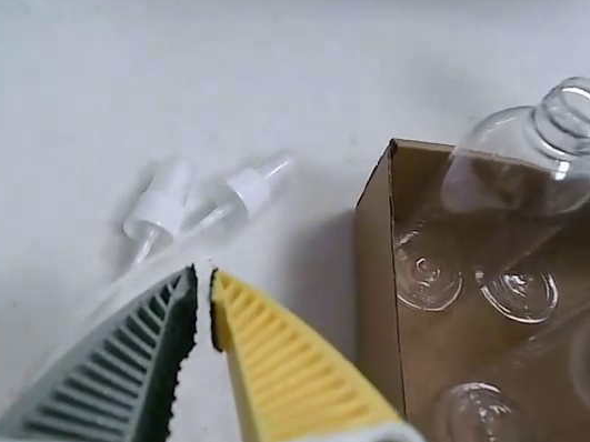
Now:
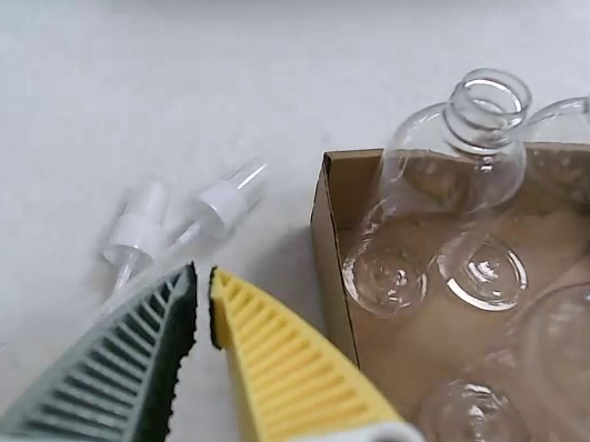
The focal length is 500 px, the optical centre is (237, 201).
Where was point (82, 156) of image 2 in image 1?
[108, 122]
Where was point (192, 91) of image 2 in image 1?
[224, 71]
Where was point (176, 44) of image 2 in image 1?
[211, 21]
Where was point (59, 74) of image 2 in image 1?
[91, 36]
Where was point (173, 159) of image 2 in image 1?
[199, 138]
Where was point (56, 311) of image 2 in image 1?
[69, 275]
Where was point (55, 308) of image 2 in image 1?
[68, 272]
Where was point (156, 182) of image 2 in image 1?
[180, 159]
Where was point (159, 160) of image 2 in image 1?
[185, 137]
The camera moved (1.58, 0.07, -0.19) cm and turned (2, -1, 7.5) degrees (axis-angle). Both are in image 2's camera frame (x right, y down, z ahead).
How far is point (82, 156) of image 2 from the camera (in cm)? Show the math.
Match in image 1: (108, 122)
Lens distortion: small
Corrected for the turn = (108, 122) rotated by (-2, 1, -7.5) degrees = (110, 157)
Disparity in x = 110 - 82 = 28 px
Pixels from centre = 110 - 237 = -127 px
Depth = (focal length * move right - pixels from centre * move ahead) / disparity = (500 * 1.58 - (-127) * (-0.19)) / 28 = (790 - 24.13) / 28 = 765.87 / 28 = 27.4 cm
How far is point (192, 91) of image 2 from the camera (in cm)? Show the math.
Match in image 1: (224, 71)
Lens distortion: small
Corrected for the turn = (224, 71) rotated by (-2, 1, -7.5) degrees = (217, 92)
Disparity in x = 217 - 192 = 25 px
Pixels from centre = 217 - 237 = -20 px
Depth = (focal length * move right - pixels from centre * move ahead) / disparity = (500 * 1.58 - (-20) * (-0.19)) / 25 = (790 - 3.8) / 25 = 786.2 / 25 = 31.4 cm
